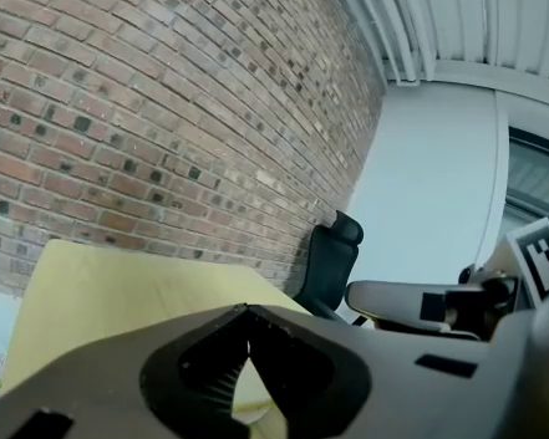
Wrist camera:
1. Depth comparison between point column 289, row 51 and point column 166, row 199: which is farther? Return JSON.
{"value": "point column 289, row 51"}
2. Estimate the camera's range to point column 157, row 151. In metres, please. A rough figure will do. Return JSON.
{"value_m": 0.50}
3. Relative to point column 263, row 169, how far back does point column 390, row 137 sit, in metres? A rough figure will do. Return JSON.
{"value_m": 0.70}
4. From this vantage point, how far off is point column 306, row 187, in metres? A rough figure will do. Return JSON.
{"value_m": 1.12}
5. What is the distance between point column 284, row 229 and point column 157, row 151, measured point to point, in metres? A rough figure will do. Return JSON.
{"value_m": 0.79}
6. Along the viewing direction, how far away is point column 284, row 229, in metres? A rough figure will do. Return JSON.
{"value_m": 1.11}
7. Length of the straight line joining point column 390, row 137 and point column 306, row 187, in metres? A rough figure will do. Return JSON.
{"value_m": 1.12}
